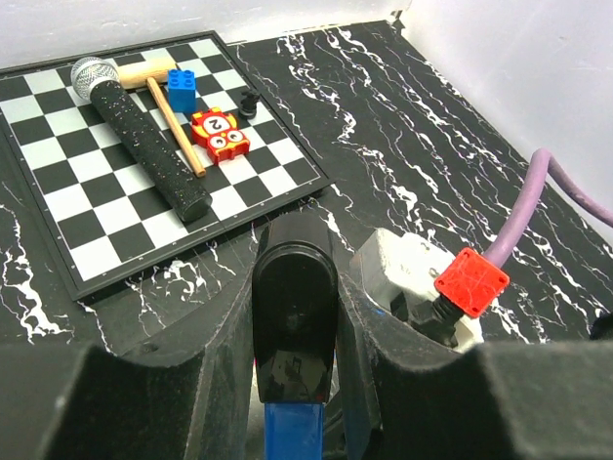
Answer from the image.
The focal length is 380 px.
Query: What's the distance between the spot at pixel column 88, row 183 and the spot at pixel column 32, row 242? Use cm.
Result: 8.0 cm
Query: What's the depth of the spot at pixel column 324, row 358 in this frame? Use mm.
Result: 131 mm
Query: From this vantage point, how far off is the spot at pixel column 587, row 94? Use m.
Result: 0.566 m
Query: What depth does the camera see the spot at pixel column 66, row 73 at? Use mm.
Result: 466 mm
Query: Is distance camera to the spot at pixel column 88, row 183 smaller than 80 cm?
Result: yes
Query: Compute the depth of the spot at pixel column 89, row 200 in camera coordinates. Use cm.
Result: 39.0 cm
